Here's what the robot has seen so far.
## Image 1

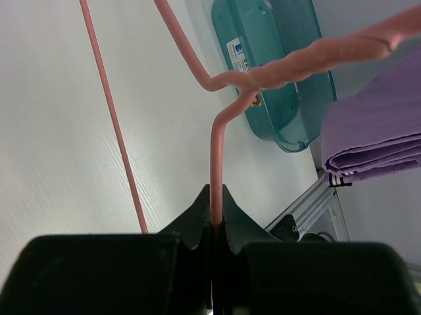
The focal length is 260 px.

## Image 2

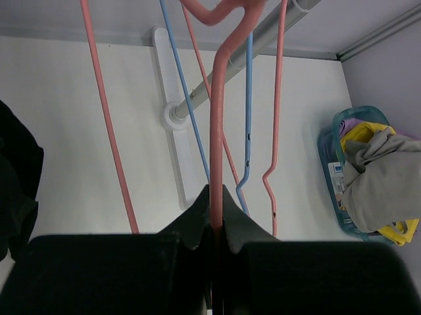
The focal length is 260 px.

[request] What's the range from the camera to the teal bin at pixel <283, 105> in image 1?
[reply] I'd say 61.5 cm.
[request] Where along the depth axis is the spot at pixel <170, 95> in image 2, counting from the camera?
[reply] The spot at pixel <170, 95> in image 2 sits about 51.0 cm away.
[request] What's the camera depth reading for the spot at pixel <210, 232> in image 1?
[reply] Its depth is about 9.1 cm.
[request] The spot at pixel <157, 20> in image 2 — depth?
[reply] 49.3 cm or so.
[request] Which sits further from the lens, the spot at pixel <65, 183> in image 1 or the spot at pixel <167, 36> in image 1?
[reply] That would be the spot at pixel <167, 36> in image 1.
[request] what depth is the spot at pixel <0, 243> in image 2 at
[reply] Approximately 25.0 cm.
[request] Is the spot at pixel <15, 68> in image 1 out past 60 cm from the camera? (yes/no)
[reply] No
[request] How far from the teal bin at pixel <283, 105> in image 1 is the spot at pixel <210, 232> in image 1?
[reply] roughly 57.2 cm
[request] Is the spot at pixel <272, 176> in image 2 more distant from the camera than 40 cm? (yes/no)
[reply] Yes
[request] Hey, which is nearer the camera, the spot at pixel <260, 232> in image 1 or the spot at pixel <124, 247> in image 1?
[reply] The spot at pixel <124, 247> in image 1 sits closer.
